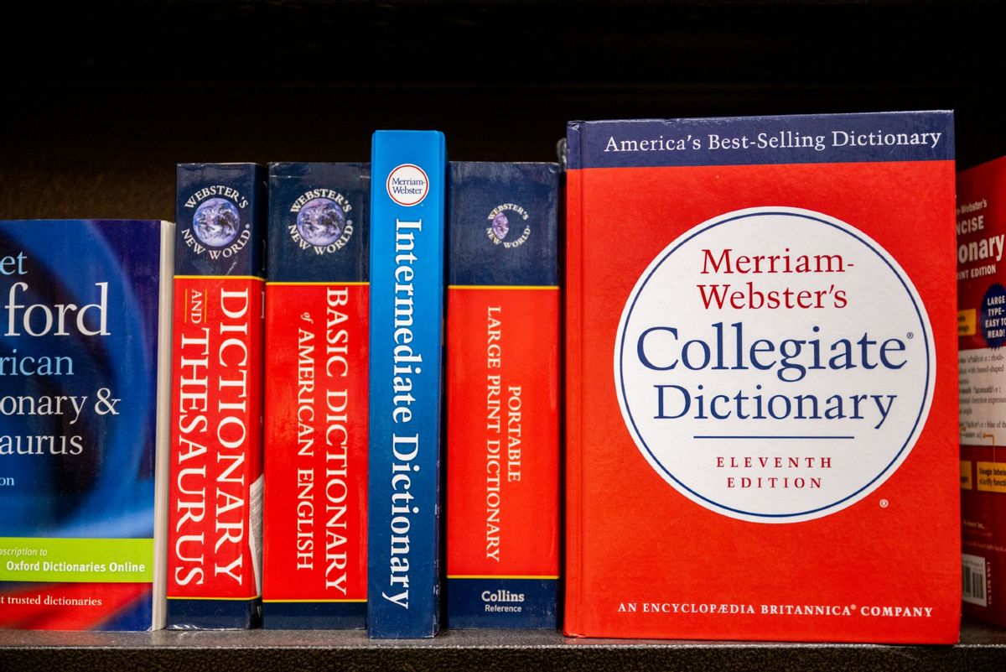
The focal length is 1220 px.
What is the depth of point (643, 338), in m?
0.60
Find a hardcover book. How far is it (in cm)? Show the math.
Pixel: (763, 377)
Edges: (763, 120), (763, 639)
Size in pixels = 639 - 120 = 519 px
Physical size ≈ 25.2 cm
Depth = focal length × physical size / size in pixels = 1220 × 25.2 / 519 = 59.2 cm
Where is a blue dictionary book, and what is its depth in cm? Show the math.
Pixel: (403, 380)
Edges: (403, 634), (407, 131)
Size in pixels = √((407 - 403)² + (634 - 131)²) = 503 px
Physical size ≈ 24.2 cm
Depth = focal length × physical size / size in pixels = 1220 × 24.2 / 503 = 58.7 cm
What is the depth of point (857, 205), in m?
0.60
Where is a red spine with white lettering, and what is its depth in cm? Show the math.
Pixel: (215, 402)
Edges: (215, 627), (220, 168)
Size in pixels = √((220 - 215)² + (627 - 168)²) = 459 px
Physical size ≈ 22.7 cm
Depth = focal length × physical size / size in pixels = 1220 × 22.7 / 459 = 60.3 cm
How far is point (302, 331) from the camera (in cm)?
60.8
